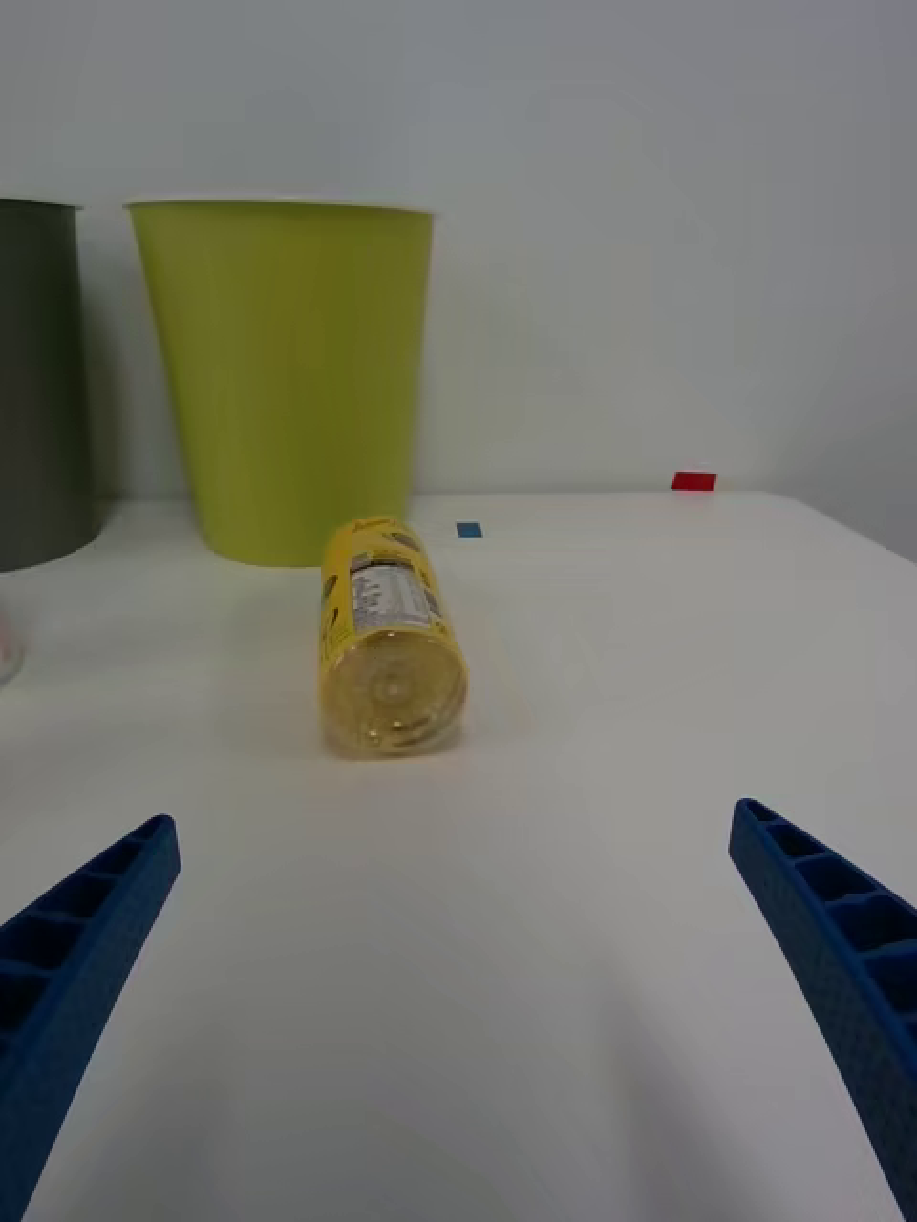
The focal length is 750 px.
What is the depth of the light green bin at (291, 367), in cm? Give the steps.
Actual size ≈ 22.6 cm
Opposite edges: (279, 203), (279, 564)
Size in the image = 564 - 203 = 361 px
Depth = focal length × actual size / size in the image = 750 × 22.6 / 361 = 47.0 cm
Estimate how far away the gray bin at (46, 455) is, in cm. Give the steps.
Actual size ≈ 22.7 cm
Opposite edges: (48, 205), (48, 558)
Size in the image = 558 - 205 = 353 px
Depth = focal length × actual size / size in the image = 750 × 22.7 / 353 = 48.2 cm
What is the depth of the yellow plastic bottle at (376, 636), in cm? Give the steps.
Actual size ≈ 5.8 cm
Opposite edges: (321, 636), (453, 636)
Size in the image = 453 - 321 = 132 px
Depth = focal length × actual size / size in the image = 750 × 5.8 / 132 = 33.0 cm
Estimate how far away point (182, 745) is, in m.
0.34
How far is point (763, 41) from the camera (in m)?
0.57
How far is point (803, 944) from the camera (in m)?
0.11
